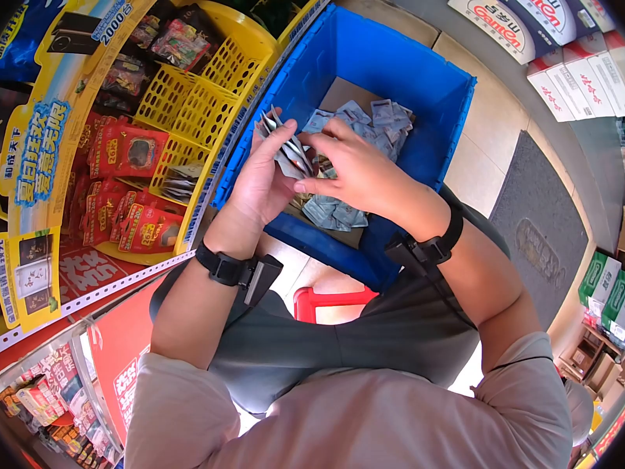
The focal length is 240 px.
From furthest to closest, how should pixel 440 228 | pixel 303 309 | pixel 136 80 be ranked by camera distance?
1. pixel 303 309
2. pixel 136 80
3. pixel 440 228

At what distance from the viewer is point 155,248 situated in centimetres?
52.2

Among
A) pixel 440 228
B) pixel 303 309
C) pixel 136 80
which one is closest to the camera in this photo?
pixel 440 228

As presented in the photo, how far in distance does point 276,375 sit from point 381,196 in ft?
1.095

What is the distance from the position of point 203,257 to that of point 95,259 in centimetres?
39.6

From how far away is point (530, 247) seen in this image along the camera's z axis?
0.843m

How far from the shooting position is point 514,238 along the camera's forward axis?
833mm

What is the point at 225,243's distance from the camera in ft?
0.892

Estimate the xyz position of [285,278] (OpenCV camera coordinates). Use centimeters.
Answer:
(-9.7, 16.1, 86.8)

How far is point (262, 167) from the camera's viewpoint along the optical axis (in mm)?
268

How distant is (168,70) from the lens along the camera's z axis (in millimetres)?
418

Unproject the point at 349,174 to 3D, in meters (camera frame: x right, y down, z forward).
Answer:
(0.041, -0.067, 0.263)

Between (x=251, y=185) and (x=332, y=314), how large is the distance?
0.732 meters

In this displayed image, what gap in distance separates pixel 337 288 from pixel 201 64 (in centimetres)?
83.3

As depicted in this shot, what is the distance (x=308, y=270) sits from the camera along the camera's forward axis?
33.61 inches

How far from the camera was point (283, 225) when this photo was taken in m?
0.676

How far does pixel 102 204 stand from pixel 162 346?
0.388 m

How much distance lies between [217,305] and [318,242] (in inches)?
17.73

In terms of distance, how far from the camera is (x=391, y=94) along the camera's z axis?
694mm

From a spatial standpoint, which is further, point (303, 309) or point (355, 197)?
point (303, 309)

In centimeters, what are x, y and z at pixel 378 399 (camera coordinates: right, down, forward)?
(8.0, 19.9, 23.3)
